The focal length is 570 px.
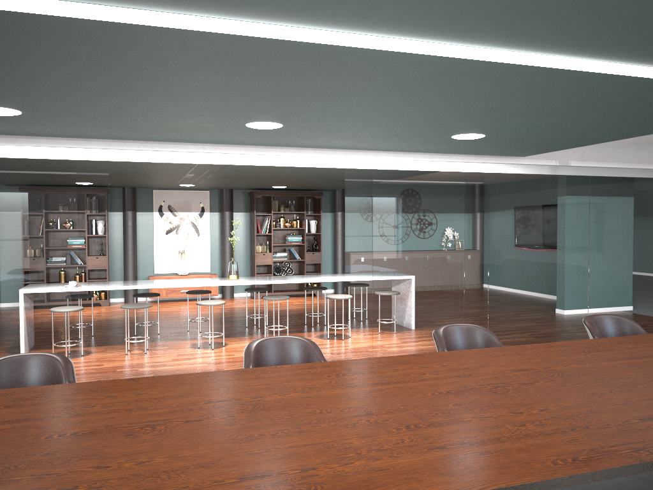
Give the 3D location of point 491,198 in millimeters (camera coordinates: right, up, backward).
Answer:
(1668, 466, -5700)

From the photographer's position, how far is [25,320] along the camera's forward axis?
14.4 ft

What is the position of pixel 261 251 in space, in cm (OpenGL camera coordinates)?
(-122, -13, -1062)

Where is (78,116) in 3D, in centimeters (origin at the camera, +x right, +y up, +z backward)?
(-153, 79, -348)

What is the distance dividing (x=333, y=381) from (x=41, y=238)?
3.10m

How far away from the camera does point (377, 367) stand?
2596 millimetres

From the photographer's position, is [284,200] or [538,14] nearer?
[538,14]

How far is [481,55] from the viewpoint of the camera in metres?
2.21

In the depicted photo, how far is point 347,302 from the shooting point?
5242mm

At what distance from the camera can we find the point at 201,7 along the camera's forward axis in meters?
1.75

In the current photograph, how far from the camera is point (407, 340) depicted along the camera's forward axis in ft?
17.9

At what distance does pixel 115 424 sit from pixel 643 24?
7.26 feet

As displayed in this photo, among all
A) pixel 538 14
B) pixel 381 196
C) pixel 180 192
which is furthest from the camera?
pixel 180 192

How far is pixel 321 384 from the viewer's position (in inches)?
91.2

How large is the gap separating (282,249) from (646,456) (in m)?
9.55

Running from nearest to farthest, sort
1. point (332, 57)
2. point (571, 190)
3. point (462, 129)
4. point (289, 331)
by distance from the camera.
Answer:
point (332, 57) < point (462, 129) < point (571, 190) < point (289, 331)

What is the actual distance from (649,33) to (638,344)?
176 centimetres

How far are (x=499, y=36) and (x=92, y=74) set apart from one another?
1.74 m

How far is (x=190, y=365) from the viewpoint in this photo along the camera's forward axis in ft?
18.0

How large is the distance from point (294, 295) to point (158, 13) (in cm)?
929

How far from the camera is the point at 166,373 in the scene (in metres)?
5.20

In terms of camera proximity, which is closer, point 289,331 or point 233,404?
point 233,404

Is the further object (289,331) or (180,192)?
(180,192)
